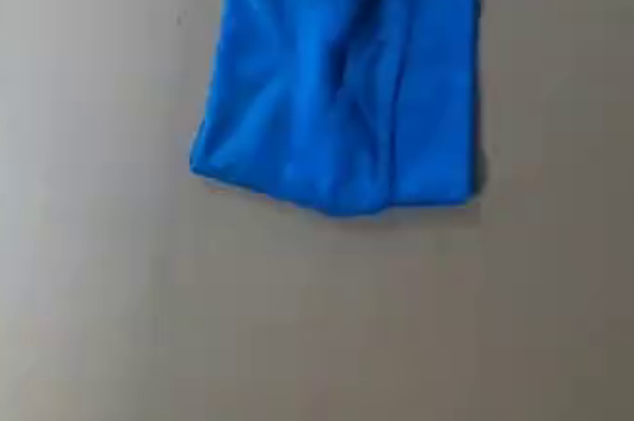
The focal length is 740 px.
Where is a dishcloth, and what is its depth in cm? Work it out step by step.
Pixel: (343, 69)
Opposite edges: (218, 32), (478, 47)
Apparent size = √((478 - 218)² + (47 - 32)²) = 260 px
Real size ≈ 15.0 cm
Depth = focal length · real size / apparent size = 740 · 15.0 / 260 = 42.7 cm
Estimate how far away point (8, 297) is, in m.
0.475
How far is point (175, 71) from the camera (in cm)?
44.0
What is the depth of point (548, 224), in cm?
45.6
